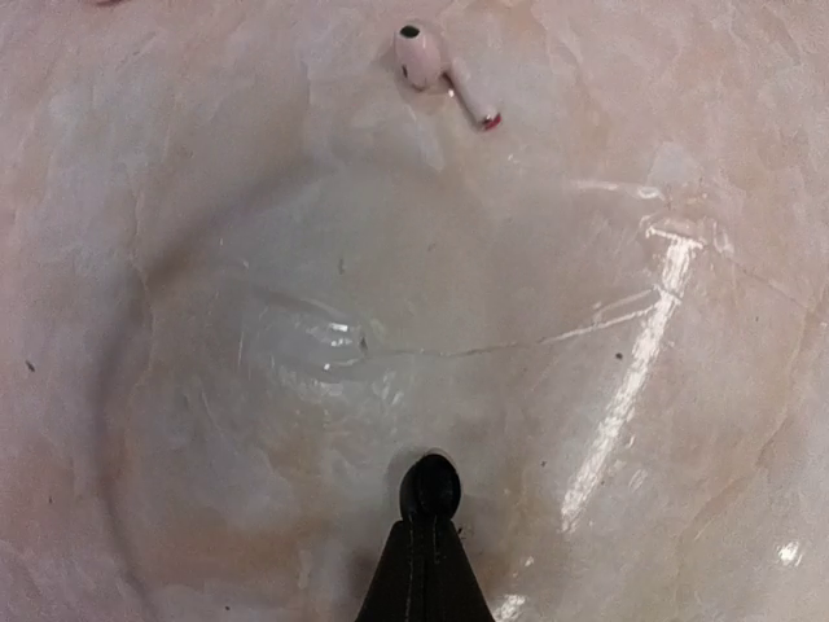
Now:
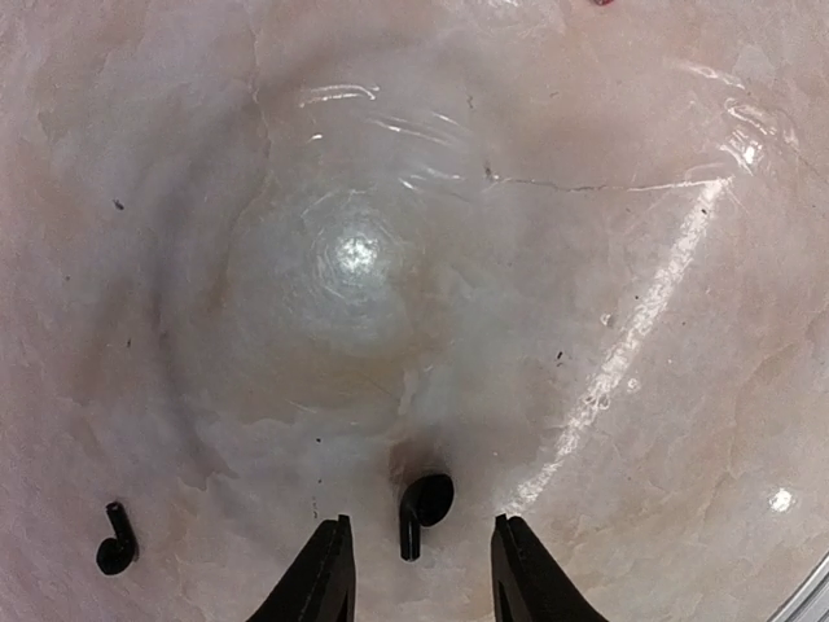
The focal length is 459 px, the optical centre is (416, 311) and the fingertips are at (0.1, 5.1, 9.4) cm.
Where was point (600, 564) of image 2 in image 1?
out of view
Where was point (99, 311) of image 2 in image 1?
[21, 464]
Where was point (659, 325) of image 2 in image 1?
[572, 491]
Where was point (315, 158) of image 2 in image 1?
[194, 335]
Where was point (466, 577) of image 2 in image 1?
out of view
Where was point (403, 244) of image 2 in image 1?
[283, 424]
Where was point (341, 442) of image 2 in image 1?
[249, 611]
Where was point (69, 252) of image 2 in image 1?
out of view
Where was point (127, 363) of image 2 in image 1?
[51, 517]
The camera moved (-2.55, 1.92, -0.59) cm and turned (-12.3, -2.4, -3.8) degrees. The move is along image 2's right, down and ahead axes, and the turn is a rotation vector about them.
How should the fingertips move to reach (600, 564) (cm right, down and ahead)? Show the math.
Same point in image 1: out of view, so can't triangulate
Estimated depth: about 12.5 cm
Right of the camera: about 6.0 cm
Down from the camera: about 8.2 cm
Offset = (right, down, depth) - fingertips = (6.0, 8.2, 12.5) - (0.1, 5.1, 9.4) = (5.9, 3.1, 3.1) cm
Between the fingers? no
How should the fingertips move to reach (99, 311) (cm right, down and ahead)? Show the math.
Same point in image 1: (21, 464)
Lens distortion: too large to triangulate
Estimated depth: about 13.1 cm
Right of the camera: about -10.9 cm
Down from the camera: about 0.0 cm
Offset = (right, down, depth) - fingertips = (-10.9, 0.0, 13.1) - (0.1, 5.1, 9.4) = (-11.0, -5.1, 3.7) cm
Between the fingers? no
